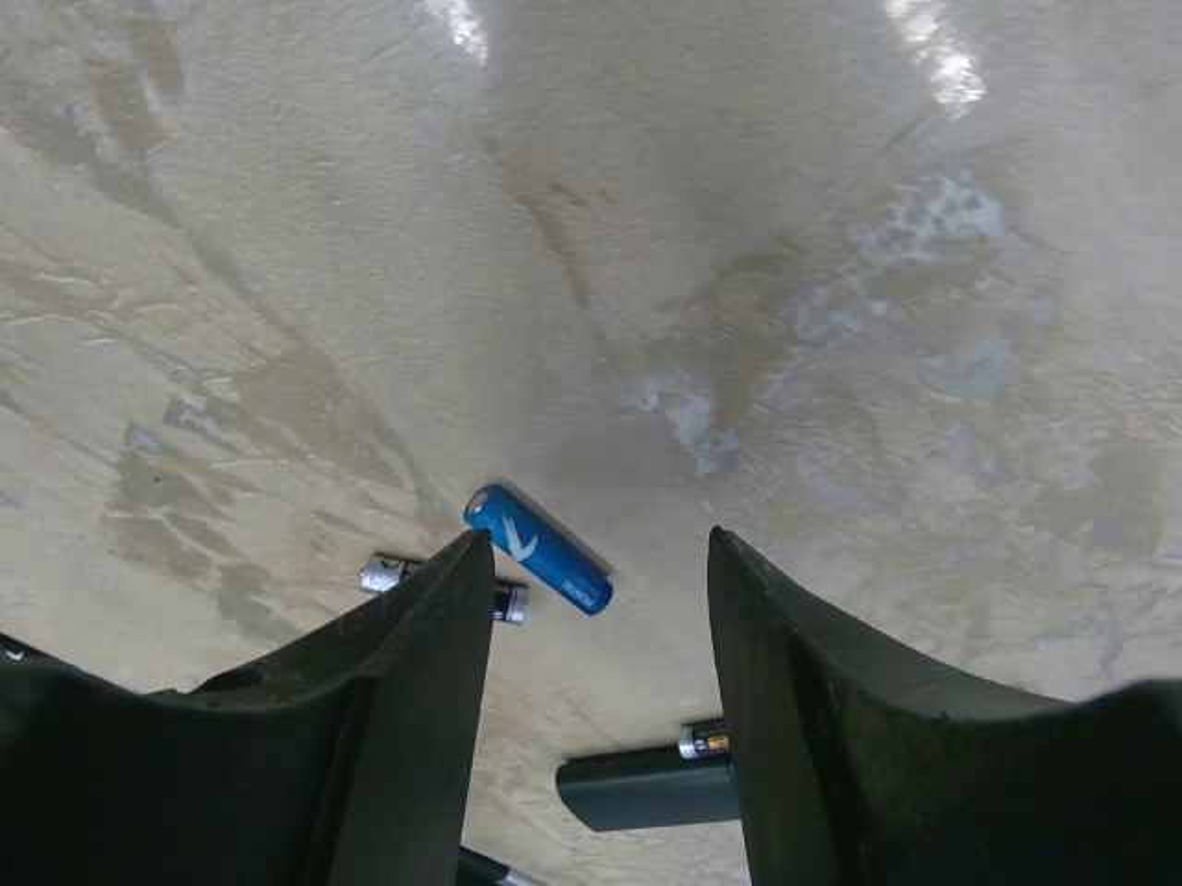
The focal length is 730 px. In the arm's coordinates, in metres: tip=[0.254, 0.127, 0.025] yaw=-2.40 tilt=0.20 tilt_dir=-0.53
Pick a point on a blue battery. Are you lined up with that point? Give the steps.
Blue battery: at (494, 512)
Where the gripper would land: (604, 480)
Error right in the image ≈ -0.025 m
Error up in the image ≈ -0.007 m
Image right, in the arm's axes = (cos(yaw), sin(yaw)) = (cos(-2.40), sin(-2.40)) = (-0.737, -0.675)
Image up, in the arm's axes = (-sin(yaw), cos(yaw)) = (0.675, -0.737)
Move = error right · image right + error up · image up = -0.025 · (-0.737, -0.675) + (-0.007) · (0.675, -0.737) = (0.014, 0.022) m
Goal = tip + move = (0.254, 0.127) + (0.014, 0.022) = (0.268, 0.149) m
Distance to move = √(0.014² + 0.022²) = 0.026 m
Lined up (within 0.02 m)? 0.026 ≥ 0.02, so no
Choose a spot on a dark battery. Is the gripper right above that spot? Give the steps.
Dark battery: at (379, 567)
Where the gripper would land: (604, 480)
Error right in the image ≈ -0.058 m
Error up in the image ≈ -0.032 m
Image right, in the arm's axes = (cos(yaw), sin(yaw)) = (cos(-2.40), sin(-2.40)) = (-0.737, -0.675)
Image up, in the arm's axes = (-sin(yaw), cos(yaw)) = (0.675, -0.737)
Move = error right · image right + error up · image up = -0.058 · (-0.737, -0.675) + (-0.032) · (0.675, -0.737) = (0.021, 0.063) m
Goal = tip + move = (0.254, 0.127) + (0.021, 0.063) = (0.275, 0.190) m
Distance to move = √(0.021² + 0.063²) = 0.066 m
Lined up (within 0.02 m)? 0.066 ≥ 0.02, so no
